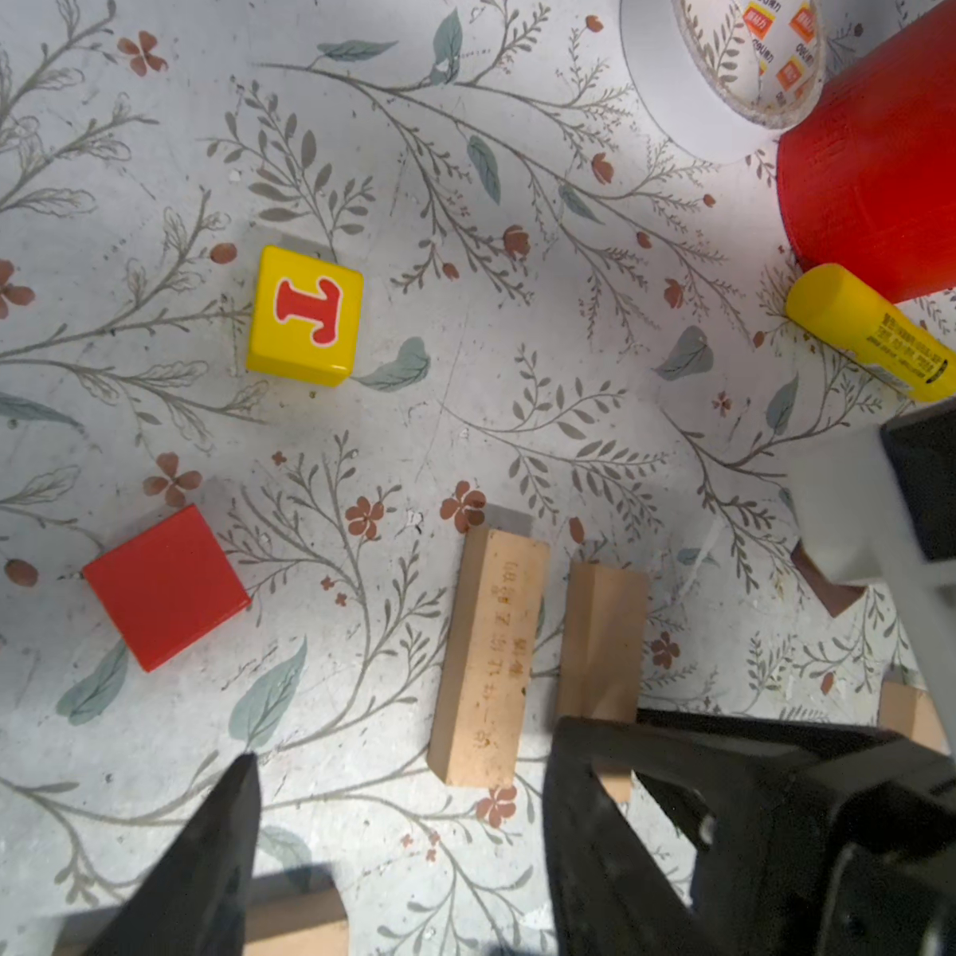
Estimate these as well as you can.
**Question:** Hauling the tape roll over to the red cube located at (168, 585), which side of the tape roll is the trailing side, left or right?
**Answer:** right

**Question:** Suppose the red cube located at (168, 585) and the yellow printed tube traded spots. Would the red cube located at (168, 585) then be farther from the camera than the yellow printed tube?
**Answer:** yes

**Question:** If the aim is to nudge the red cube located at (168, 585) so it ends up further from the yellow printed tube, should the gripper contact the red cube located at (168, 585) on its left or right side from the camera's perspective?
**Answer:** right

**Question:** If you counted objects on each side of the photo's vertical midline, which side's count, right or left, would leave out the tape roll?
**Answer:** left

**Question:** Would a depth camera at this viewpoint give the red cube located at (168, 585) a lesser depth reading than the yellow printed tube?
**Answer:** yes

